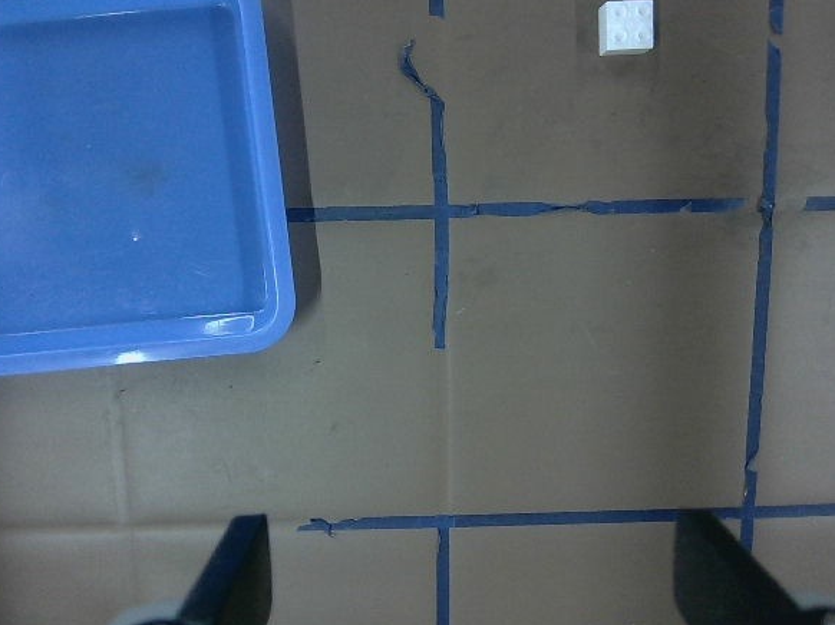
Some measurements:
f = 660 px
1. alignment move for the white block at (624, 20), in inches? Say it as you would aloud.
five inches to the right; eight inches up
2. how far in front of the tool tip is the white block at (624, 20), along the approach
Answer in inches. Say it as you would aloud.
twelve inches
